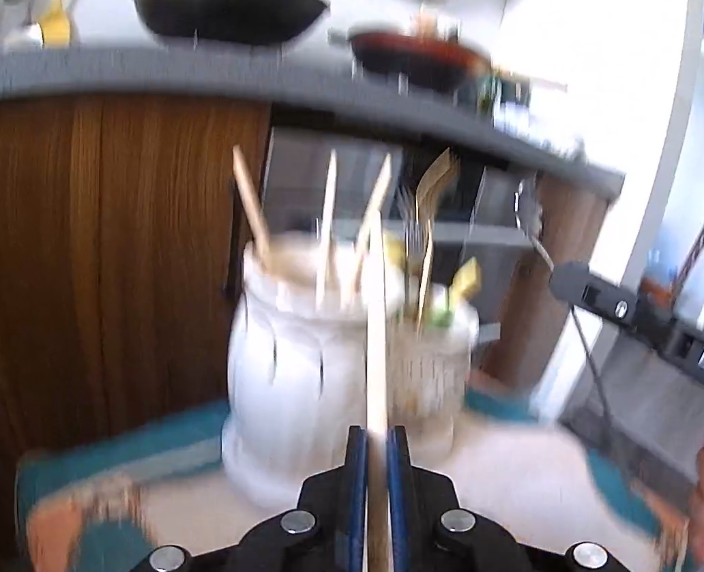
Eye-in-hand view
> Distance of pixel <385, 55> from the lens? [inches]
30.9 inches
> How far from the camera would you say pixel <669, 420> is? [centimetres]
144.1 centimetres
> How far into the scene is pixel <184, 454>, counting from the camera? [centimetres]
25.8 centimetres
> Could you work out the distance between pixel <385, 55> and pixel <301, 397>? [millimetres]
802 millimetres
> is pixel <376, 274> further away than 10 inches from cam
nope
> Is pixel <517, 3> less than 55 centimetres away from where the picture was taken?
nope
